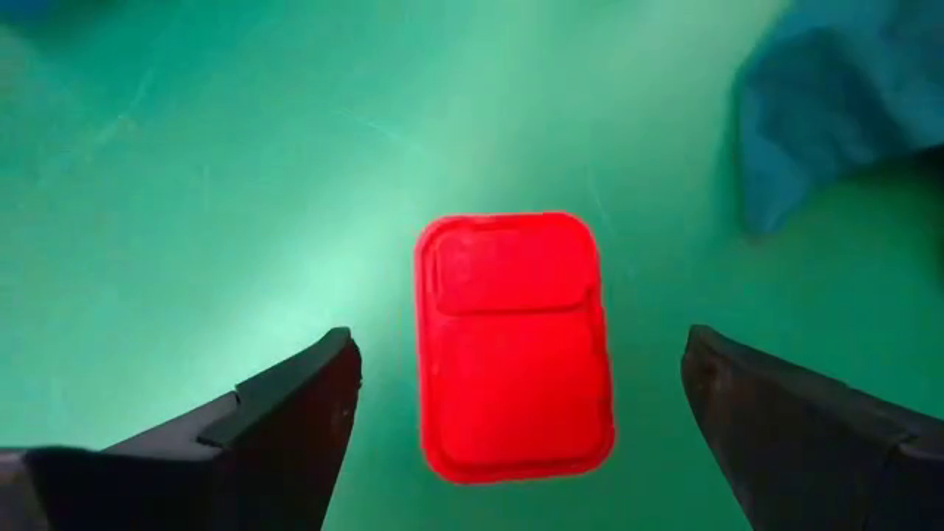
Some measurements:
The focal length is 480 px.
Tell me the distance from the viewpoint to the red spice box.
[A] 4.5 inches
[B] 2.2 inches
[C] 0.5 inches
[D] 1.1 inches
[A] 4.5 inches
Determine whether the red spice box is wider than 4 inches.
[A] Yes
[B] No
[B] No
